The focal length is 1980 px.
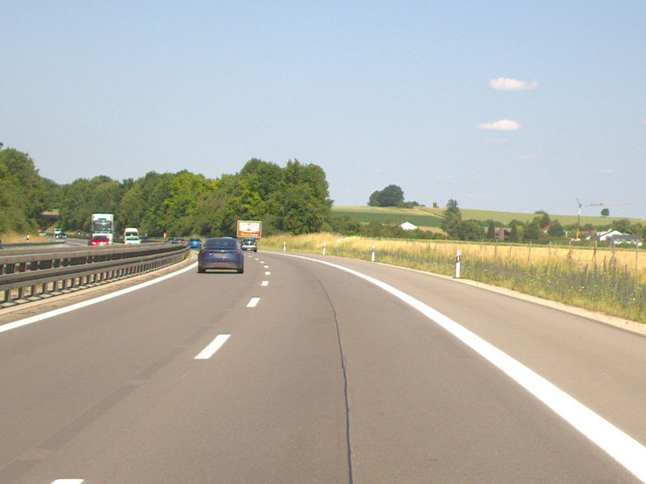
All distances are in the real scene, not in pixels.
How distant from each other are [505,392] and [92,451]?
20.6 ft

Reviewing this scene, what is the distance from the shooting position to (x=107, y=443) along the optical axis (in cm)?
1416

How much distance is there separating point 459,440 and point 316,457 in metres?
1.48

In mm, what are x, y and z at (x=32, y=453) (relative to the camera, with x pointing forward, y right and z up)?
(13562, -1978, -1433)

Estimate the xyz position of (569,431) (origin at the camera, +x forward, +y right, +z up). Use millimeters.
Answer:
(15244, 1903, -1451)

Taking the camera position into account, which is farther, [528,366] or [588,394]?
[528,366]

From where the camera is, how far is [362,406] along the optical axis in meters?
17.3

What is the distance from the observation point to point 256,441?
46.9 feet

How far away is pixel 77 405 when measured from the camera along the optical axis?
681 inches

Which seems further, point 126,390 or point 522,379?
point 522,379

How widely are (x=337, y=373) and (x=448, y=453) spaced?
23.0ft

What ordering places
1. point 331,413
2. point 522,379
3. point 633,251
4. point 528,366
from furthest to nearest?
point 633,251 → point 528,366 → point 522,379 → point 331,413

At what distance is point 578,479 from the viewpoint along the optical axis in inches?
482

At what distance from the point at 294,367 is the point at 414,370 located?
4.39ft

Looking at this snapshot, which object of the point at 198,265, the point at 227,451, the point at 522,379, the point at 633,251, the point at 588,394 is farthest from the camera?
the point at 198,265

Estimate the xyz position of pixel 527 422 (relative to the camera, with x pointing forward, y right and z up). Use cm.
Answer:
(1579, 163, -144)

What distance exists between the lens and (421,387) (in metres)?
19.1

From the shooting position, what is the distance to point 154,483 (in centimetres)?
1199

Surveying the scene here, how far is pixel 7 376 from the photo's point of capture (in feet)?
66.9

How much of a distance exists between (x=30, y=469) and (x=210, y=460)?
1.31 metres

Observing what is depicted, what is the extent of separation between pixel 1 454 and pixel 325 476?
2.43m

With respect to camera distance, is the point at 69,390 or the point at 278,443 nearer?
the point at 278,443

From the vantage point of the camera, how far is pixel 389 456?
13352mm
